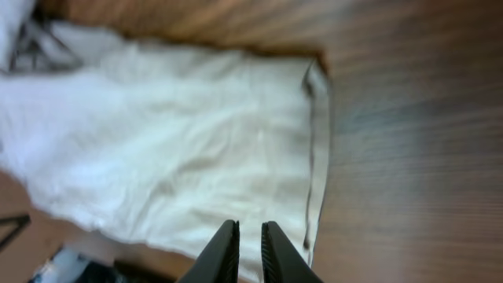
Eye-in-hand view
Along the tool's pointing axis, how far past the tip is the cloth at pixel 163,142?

12.2 cm.

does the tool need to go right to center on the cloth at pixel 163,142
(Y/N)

N.

